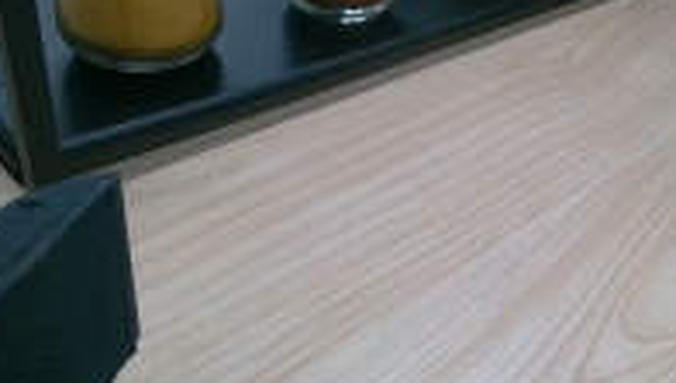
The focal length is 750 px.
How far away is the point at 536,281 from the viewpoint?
248mm

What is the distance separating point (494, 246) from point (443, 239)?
18mm

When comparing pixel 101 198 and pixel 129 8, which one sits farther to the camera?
pixel 129 8

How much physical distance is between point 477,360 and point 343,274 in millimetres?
53

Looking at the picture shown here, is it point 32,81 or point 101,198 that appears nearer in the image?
point 101,198

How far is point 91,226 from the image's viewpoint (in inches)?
3.41

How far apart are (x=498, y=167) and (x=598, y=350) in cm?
9.8

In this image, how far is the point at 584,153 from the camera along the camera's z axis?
0.313 meters

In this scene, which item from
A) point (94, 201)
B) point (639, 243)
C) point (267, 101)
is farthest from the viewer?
point (267, 101)

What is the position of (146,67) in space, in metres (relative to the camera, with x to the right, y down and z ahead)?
(-0.077, -0.051, 0.312)

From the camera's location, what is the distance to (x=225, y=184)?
283 mm

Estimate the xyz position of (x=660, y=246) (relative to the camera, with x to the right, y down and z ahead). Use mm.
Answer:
(118, 20, 267)

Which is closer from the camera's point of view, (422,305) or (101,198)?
(101,198)

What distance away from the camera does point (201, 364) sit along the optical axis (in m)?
0.213

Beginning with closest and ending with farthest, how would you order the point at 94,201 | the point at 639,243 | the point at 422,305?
the point at 94,201 → the point at 422,305 → the point at 639,243

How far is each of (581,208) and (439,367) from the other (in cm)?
10.2

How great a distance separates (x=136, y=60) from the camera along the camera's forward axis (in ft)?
1.011

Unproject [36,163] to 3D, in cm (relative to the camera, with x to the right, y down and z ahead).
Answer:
(-9.7, -0.9, 25.2)

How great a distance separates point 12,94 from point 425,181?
14.7cm

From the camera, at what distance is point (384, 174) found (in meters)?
0.294

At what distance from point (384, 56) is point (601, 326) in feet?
0.559

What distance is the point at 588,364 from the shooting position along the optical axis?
0.720 ft

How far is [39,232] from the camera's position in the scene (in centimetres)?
8.1
